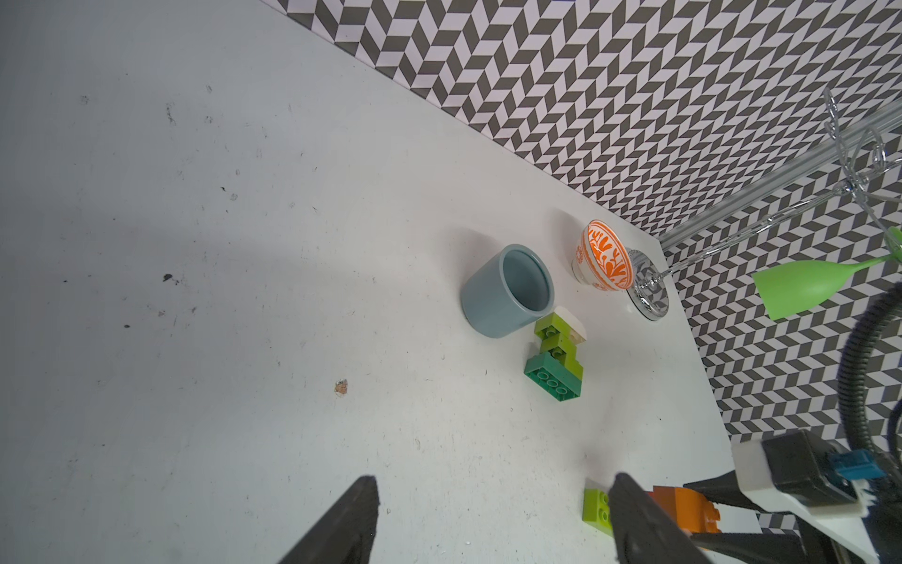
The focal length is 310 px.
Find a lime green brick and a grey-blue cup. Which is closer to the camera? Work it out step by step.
Lime green brick: pixel (596, 512), depth ~ 34.2 cm
Grey-blue cup: pixel (515, 308), depth ~ 30.4 cm
Depths: 30.4 < 34.2
Answer: grey-blue cup
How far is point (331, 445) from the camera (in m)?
0.23
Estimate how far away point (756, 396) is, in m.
0.69
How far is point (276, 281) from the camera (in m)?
0.25
